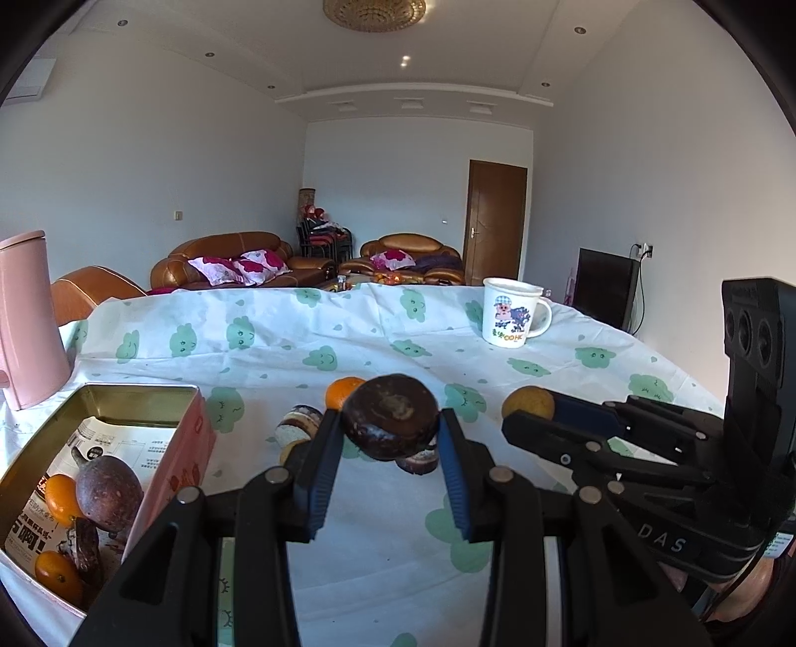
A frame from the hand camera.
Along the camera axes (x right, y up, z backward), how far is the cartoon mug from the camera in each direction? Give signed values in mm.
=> (181, 57, -428)
